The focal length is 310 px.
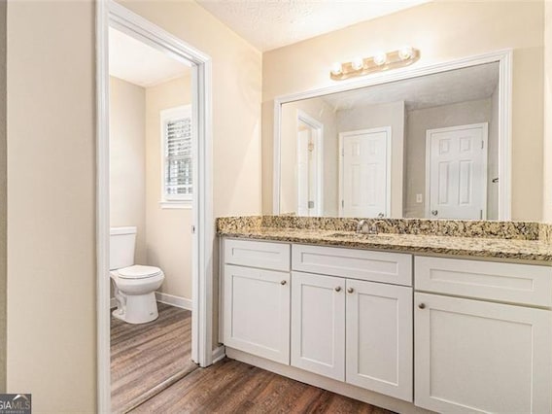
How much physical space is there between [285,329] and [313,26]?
2123 mm

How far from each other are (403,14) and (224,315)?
241 centimetres

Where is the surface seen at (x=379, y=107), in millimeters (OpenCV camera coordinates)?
(752, -722, 2202)

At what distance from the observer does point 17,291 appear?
1.18 m

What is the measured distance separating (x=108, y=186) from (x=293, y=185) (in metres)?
1.43

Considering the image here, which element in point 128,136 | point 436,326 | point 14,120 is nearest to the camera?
point 14,120

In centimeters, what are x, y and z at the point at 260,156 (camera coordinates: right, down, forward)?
(-13, -43, 263)

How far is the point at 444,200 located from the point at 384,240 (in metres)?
0.58

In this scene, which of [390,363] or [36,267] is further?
[390,363]

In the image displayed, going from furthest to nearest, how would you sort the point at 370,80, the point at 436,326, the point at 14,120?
the point at 370,80 > the point at 436,326 > the point at 14,120

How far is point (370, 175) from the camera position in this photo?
223 cm

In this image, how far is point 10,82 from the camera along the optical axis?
3.79ft

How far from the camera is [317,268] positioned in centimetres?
181

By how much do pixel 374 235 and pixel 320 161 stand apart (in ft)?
2.61

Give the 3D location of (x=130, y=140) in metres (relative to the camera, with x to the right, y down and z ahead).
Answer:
(-1.57, -0.72, 3.34)

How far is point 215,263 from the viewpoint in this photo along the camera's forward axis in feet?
7.20

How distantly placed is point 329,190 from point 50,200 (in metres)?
1.76

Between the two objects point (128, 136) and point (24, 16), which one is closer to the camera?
point (24, 16)

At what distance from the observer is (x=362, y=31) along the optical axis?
2185 millimetres

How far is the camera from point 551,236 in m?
1.49

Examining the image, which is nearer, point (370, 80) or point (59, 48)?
point (59, 48)

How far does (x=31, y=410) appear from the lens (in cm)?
122

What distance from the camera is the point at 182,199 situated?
3.21m
